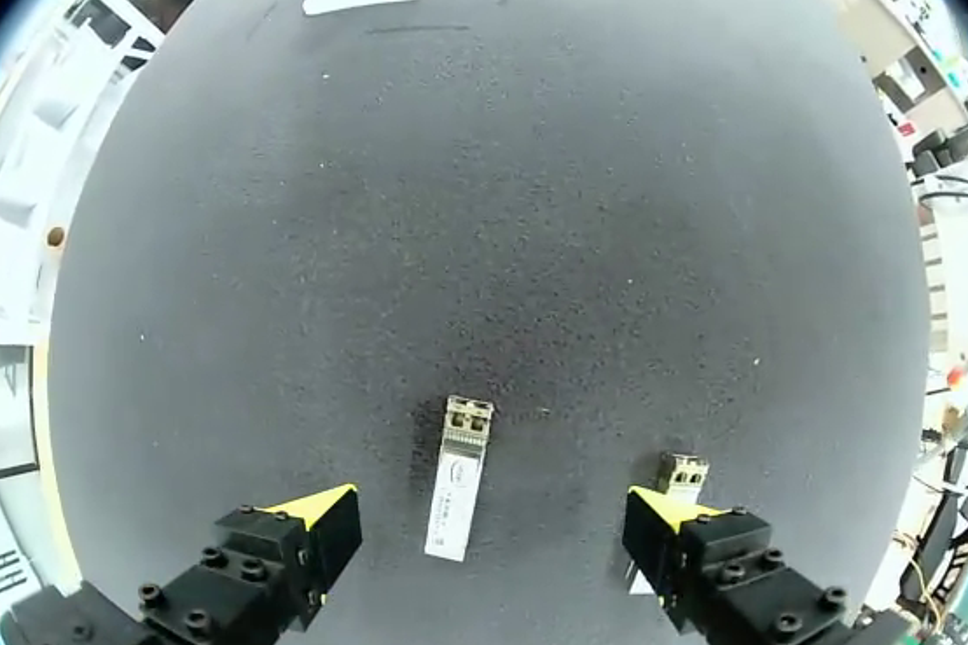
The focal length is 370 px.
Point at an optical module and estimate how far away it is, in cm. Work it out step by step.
Location: (458, 499)
Endpoints: (435, 474), (480, 482)
Apparent size = √((480 - 435)² + (482 - 474)²) = 46 px
Physical size ≈ 1.5 cm
Depth = focal length · physical size / apparent size = 370 · 1.5 / 46 = 12.1 cm
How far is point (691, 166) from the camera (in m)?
0.120
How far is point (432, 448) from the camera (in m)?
0.122
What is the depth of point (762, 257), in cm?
11.8
